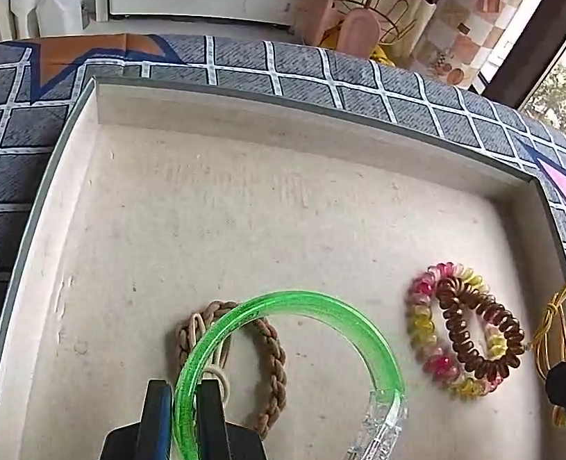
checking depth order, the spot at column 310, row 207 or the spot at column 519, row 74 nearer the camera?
the spot at column 310, row 207

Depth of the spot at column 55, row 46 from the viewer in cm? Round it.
25 cm

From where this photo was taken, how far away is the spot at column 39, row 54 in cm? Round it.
24 cm

